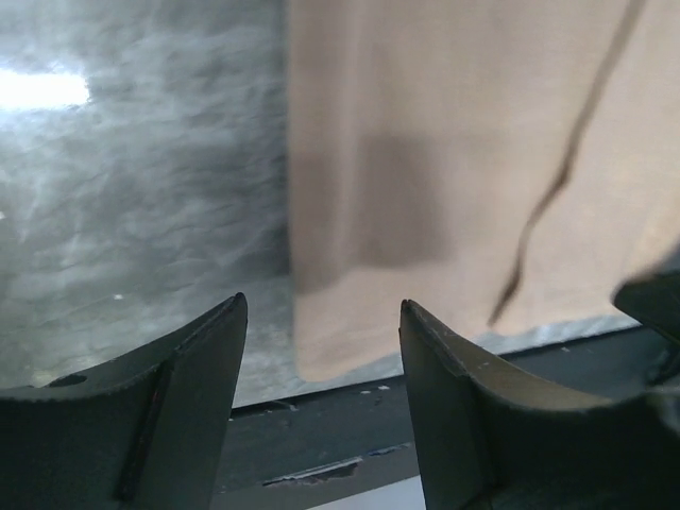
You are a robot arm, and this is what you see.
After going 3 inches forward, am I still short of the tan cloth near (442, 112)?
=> no
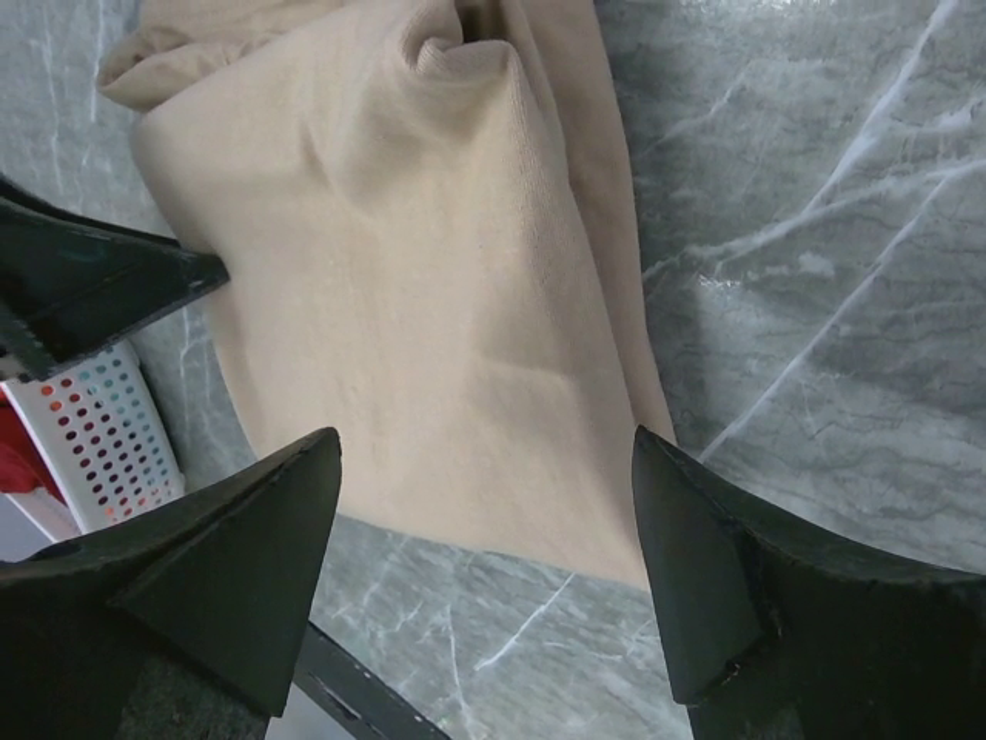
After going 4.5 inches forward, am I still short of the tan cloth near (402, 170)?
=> no
